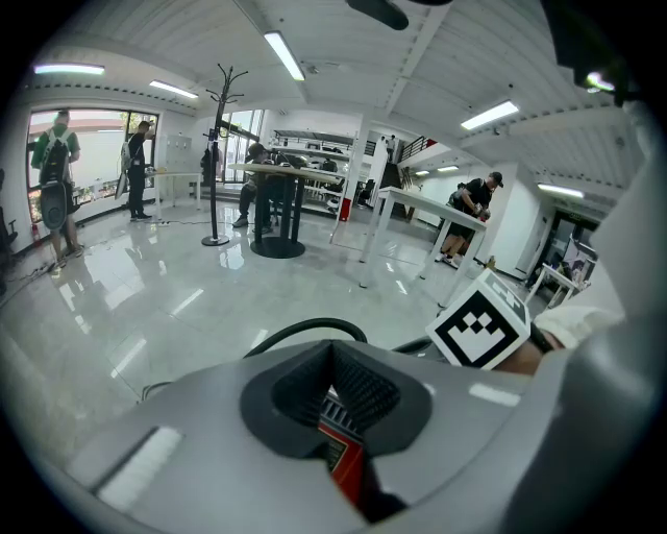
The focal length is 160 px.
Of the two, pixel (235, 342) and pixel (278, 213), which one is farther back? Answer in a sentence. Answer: Between pixel (235, 342) and pixel (278, 213), the object deeper in the scene is pixel (278, 213).
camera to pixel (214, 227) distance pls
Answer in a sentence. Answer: Looking through the camera, pixel (214, 227) is about 1.27 m away.
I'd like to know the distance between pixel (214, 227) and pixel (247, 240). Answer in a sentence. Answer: The distance of pixel (214, 227) from pixel (247, 240) is about 0.35 m.
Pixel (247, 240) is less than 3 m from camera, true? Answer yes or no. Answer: Yes
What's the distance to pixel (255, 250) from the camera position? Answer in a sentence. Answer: Pixel (255, 250) appears at a camera distance of 1.31 m.
